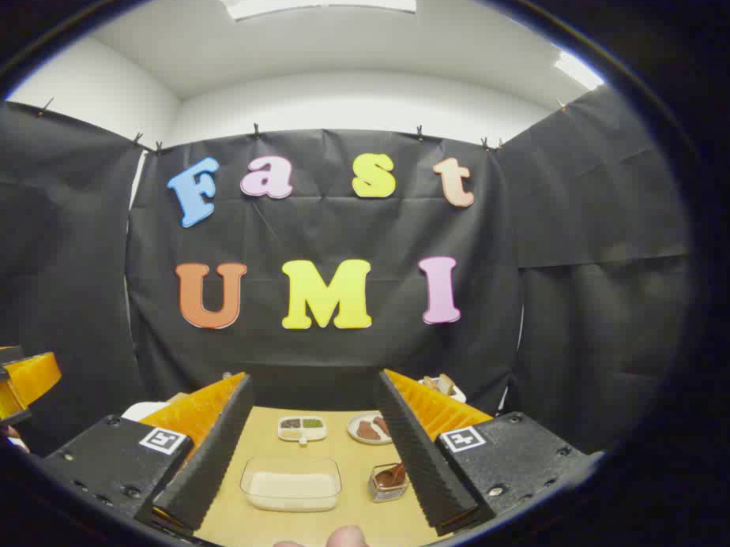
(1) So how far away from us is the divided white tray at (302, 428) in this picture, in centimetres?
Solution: Around 71.0 centimetres.
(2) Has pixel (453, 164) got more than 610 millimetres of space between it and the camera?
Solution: Yep
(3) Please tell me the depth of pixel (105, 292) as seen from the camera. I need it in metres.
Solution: Its depth is about 0.635 metres.
